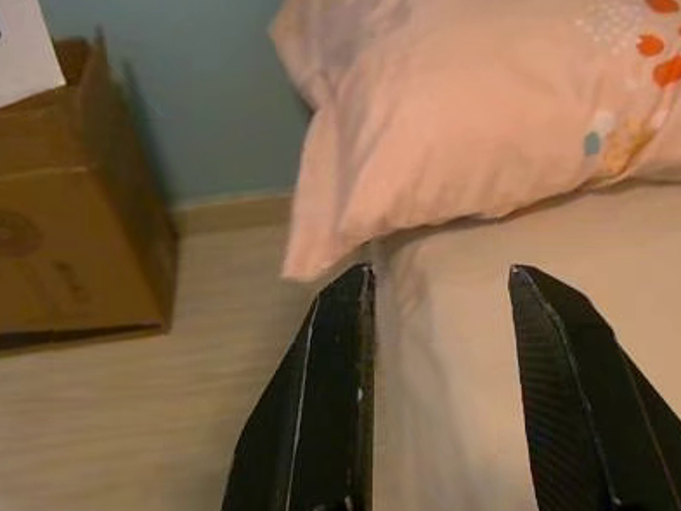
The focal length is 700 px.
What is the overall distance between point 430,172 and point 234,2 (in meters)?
0.477

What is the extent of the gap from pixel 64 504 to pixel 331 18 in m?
0.654

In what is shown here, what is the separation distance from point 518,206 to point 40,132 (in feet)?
1.739

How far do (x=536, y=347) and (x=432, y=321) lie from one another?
1.378ft

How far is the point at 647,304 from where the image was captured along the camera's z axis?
0.491 metres

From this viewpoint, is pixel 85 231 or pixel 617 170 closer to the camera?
pixel 617 170

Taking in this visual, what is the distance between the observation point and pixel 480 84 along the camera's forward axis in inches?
21.21

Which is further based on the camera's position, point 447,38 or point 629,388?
point 447,38

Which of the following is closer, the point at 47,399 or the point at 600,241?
the point at 600,241

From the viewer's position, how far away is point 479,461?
423 millimetres

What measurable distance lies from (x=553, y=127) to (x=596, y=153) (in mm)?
42

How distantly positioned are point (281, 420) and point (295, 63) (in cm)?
70.5

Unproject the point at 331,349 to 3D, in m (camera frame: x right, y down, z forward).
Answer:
(-0.001, 0.011, 0.087)

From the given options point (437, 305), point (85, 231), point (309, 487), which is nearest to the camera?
point (309, 487)

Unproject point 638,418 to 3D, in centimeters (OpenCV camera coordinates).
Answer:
(3.2, 1.8, 7.6)

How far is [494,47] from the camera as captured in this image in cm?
55.2

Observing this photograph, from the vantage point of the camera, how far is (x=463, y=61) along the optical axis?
550mm

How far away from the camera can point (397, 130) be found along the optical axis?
53.7 centimetres

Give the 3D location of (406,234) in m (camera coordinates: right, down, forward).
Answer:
(0.055, -0.017, 0.590)

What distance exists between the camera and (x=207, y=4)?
88.3cm

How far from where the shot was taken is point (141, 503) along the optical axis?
88.9 cm

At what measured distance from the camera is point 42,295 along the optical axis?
0.968 metres

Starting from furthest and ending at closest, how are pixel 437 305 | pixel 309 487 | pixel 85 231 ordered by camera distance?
1. pixel 85 231
2. pixel 437 305
3. pixel 309 487
